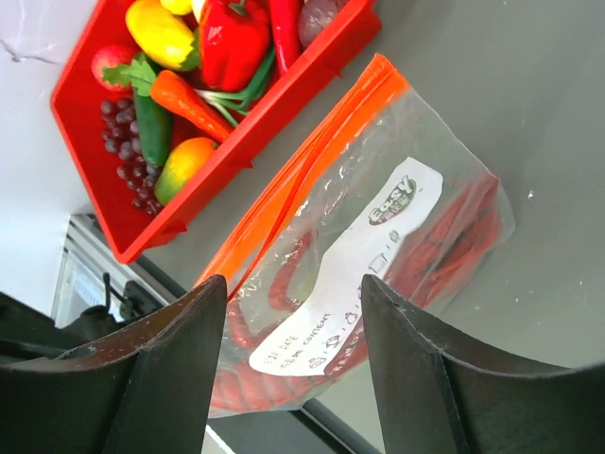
teleop check: sideways distance from claw to the bag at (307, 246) (meters)? Leave out the unit. Positive means left.
-0.006
How far is the white printed label at (309, 338) from where the picture was taken (meters)? Leave out the unit.
0.190
What's the remaining forward stroke to the food at (187, 158) (meters)? Leave out the unit.
0.259
Give me the side offset to the food at (187, 158), measured from the fingertips. Measure in meters. Leave out the unit. Use signs: + is left.
0.128
fingertips to the bag, forward component along the tool axis only (meters)? Leave out the unit.
0.021
